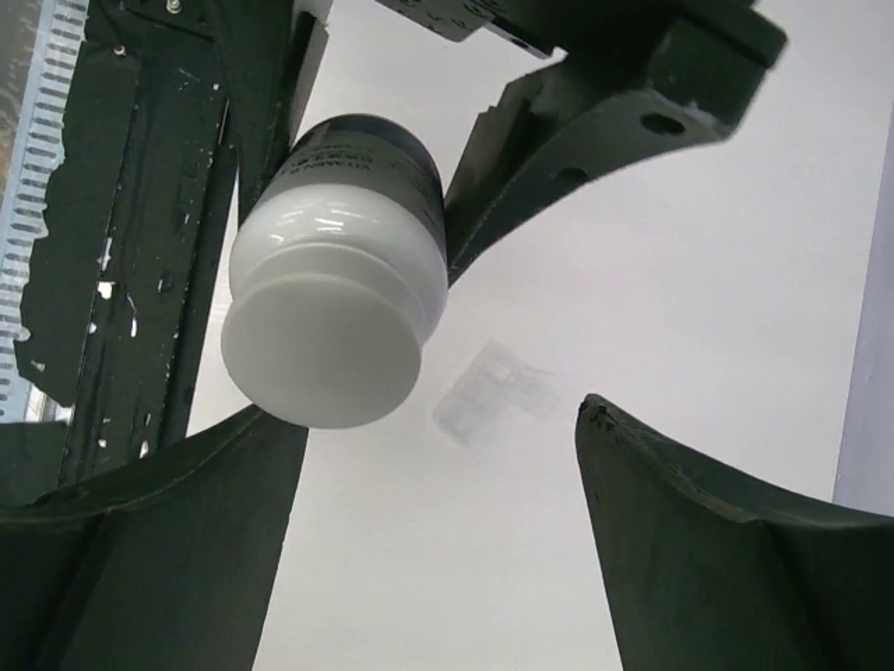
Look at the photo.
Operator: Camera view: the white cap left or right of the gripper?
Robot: left
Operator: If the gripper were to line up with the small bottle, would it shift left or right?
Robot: left
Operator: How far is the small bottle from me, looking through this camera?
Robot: 0.104 metres
